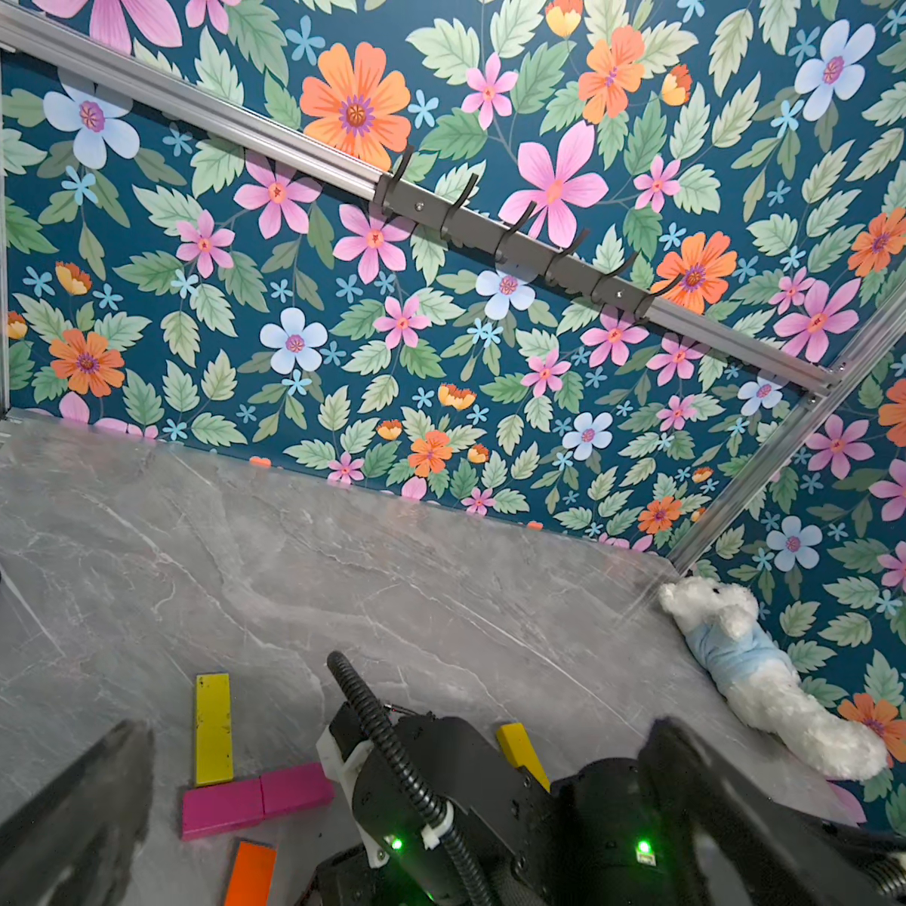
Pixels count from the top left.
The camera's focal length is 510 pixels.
**Question:** Going 60 cm along the direction the fingers point: short of the yellow block @ (215, 696) still? Return JSON.
**Answer:** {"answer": false}

**Question:** Would you say the yellow block @ (215, 696) is left or right of the gripper? Return JSON.
**Answer:** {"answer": "left"}

